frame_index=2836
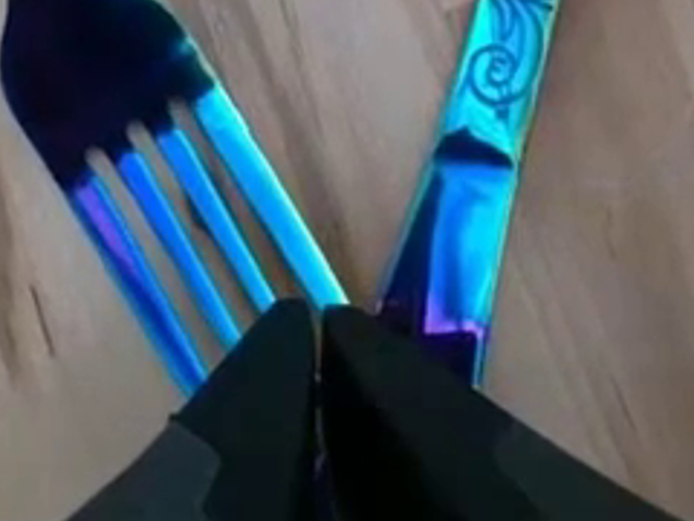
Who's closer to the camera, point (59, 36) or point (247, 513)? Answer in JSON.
{"estimate": "point (247, 513)"}

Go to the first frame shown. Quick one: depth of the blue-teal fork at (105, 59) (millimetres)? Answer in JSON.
{"estimate_mm": 120}

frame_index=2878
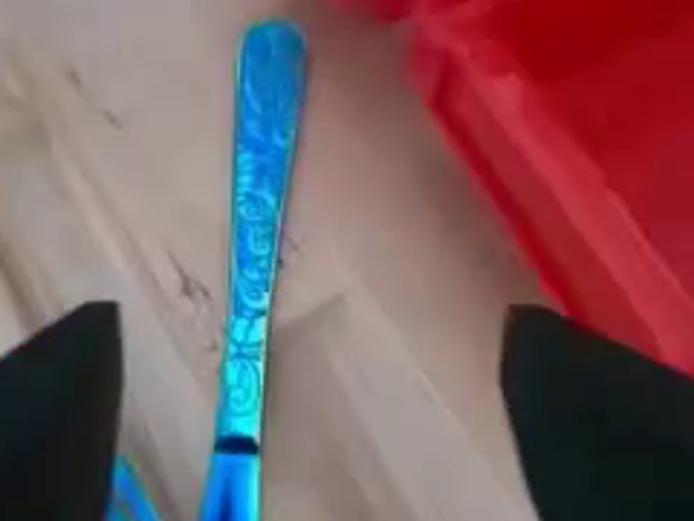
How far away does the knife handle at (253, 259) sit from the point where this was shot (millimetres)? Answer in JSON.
{"estimate_mm": 239}

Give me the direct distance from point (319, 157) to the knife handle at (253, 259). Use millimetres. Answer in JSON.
{"estimate_mm": 35}

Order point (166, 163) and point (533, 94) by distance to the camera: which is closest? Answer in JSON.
{"estimate": "point (533, 94)"}

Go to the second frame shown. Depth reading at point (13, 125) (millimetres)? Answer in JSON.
{"estimate_mm": 250}

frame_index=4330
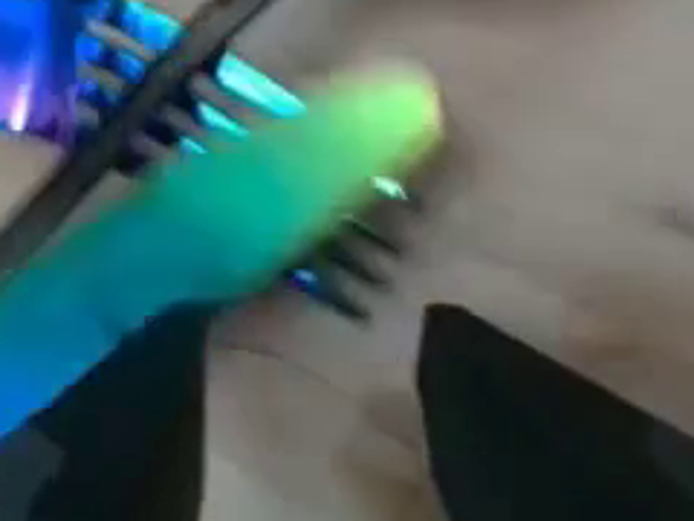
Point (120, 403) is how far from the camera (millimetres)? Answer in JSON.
{"estimate_mm": 77}

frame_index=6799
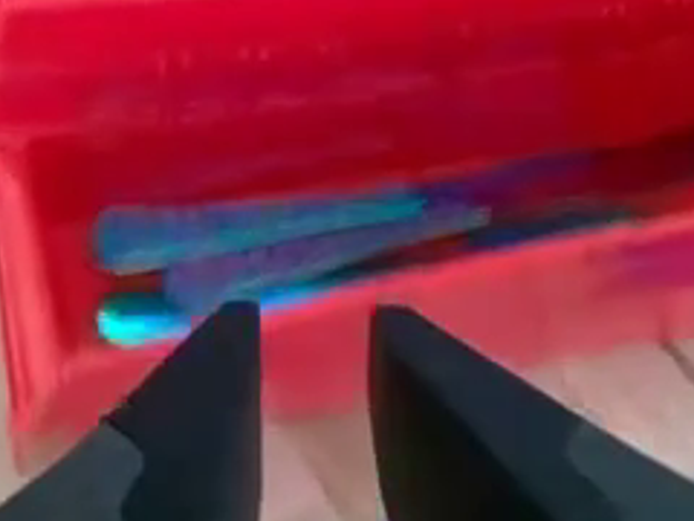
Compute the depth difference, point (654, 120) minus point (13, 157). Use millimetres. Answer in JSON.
{"estimate_mm": 109}

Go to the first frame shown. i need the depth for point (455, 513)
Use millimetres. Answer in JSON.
{"estimate_mm": 65}

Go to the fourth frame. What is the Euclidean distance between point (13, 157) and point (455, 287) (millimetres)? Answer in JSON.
{"estimate_mm": 128}

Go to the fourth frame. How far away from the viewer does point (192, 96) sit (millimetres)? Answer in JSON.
{"estimate_mm": 262}

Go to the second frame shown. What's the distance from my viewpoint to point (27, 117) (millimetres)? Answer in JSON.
{"estimate_mm": 252}

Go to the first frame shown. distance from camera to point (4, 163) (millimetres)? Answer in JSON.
{"estimate_mm": 119}

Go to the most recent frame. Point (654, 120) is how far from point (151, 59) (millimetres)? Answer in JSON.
{"estimate_mm": 206}

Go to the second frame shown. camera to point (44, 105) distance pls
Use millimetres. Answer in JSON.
{"estimate_mm": 253}

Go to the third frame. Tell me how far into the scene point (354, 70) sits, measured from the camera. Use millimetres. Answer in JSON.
{"estimate_mm": 126}

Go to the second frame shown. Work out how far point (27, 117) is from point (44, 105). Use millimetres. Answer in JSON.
{"estimate_mm": 6}

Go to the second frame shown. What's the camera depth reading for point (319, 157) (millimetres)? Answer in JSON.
{"estimate_mm": 253}

